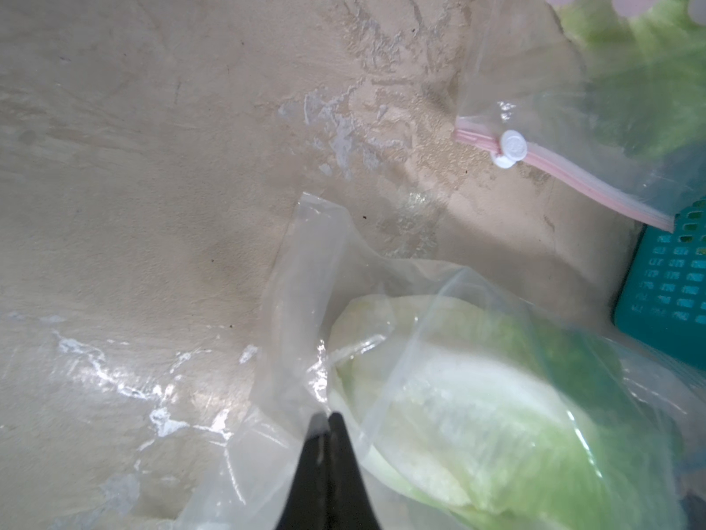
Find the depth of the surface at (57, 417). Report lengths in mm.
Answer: 117 millimetres
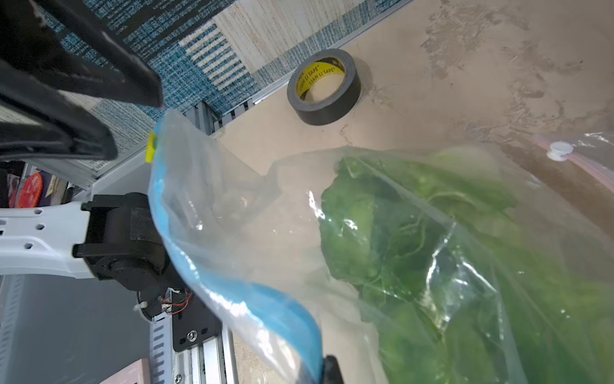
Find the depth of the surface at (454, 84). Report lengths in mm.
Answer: 371 millimetres
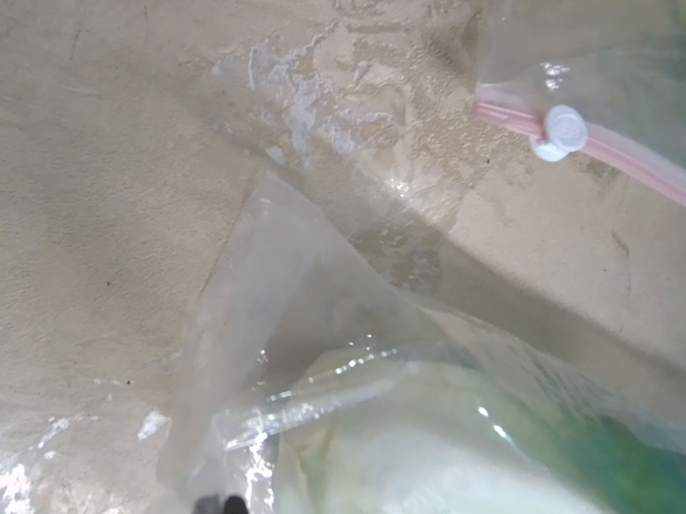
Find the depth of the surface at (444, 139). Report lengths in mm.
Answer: 205 millimetres
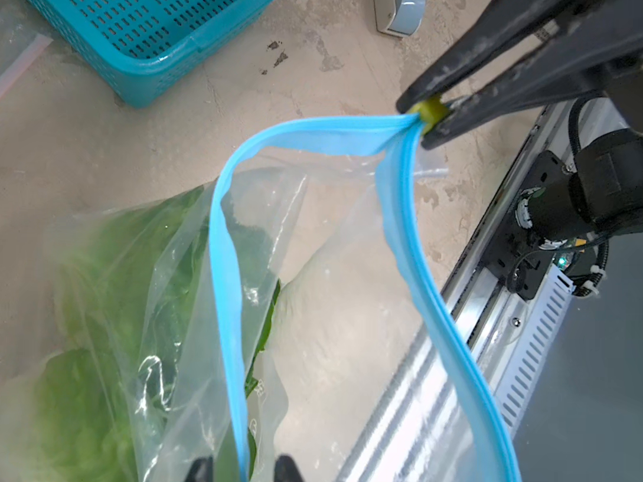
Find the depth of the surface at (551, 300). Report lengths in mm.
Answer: 510 millimetres
